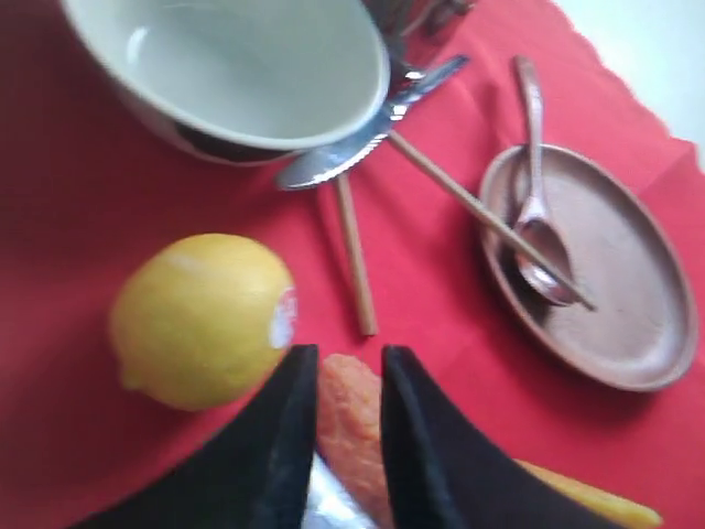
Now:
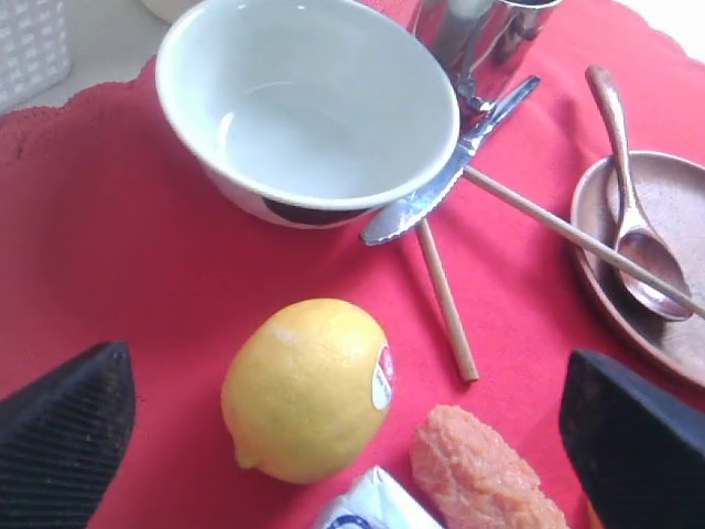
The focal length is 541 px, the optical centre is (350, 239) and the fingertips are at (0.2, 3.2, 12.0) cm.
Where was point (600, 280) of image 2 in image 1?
[499, 259]
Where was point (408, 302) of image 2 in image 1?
[317, 252]
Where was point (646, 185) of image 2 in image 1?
[550, 178]
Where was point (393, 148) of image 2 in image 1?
[319, 97]
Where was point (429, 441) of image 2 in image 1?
[321, 385]
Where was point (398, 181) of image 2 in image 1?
[318, 129]
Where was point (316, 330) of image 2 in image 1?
[218, 263]
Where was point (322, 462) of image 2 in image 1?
[211, 392]
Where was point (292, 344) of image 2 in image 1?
[191, 274]
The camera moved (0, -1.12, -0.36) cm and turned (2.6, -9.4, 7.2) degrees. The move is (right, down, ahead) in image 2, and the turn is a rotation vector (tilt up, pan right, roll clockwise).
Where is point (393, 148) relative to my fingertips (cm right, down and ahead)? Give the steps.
Same point in image 1: (319, 97)
Lens distortion: small
With the camera's turn undone = (319, 97) rotated by (-2.6, 9.4, -7.2) degrees = (392, 122)
Shift in y = 122 − 148 = -26 px
Pixels from centre = 122 − 239 = -117 px
Depth = (focal length × move down − pixels from centre × move ahead) / shift = (541 × (-1.12) − (-117) × (-0.36)) / (-26) = (-605.92 − 42.12) / (-26) = -648.04 / (-26) = 24.9 cm
Right of the camera = (x − centre x) × depth / focal length = (393 − 350) × 24.9 / 541 = 2.0 cm
Down from the camera = (y − centre y) × depth / focal length = (148 − 239) × 24.9 / 541 = -4.2 cm
From the fingertips = (right, down, depth) − fingertips = (2.0, -4.2, 24.9) − (0.2, 3.2, 12.0) = (1.8, -7.4, 12.9) cm
Between the fingers? no
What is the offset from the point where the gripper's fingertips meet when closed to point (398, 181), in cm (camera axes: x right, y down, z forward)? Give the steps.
Same point in image 1: (318, 129)
Lens distortion: small
With the camera's turn undone = (318, 129) rotated by (-2.6, 9.4, -7.2) degrees = (395, 153)
Shift in y = 153 − 181 = -28 px
Pixels from centre = 153 − 239 = -86 px
Depth = (focal length × move down − pixels from centre × move ahead) / shift = (541 × (-1.12) − (-86) × (-0.36)) / (-28) = (-605.92 − 30.96) / (-28) = -636.88 / (-28) = 22.7 cm
Right of the camera = (x − centre x) × depth / focal length = (398 − 350) × 22.7 / 541 = 2.0 cm
Down from the camera = (y − centre y) × depth / focal length = (181 − 239) × 22.7 / 541 = -2.4 cm
From the fingertips = (right, down, depth) − fingertips = (2.0, -2.4, 22.7) − (0.2, 3.2, 12.0) = (1.8, -5.6, 10.7) cm
Between the fingers? no
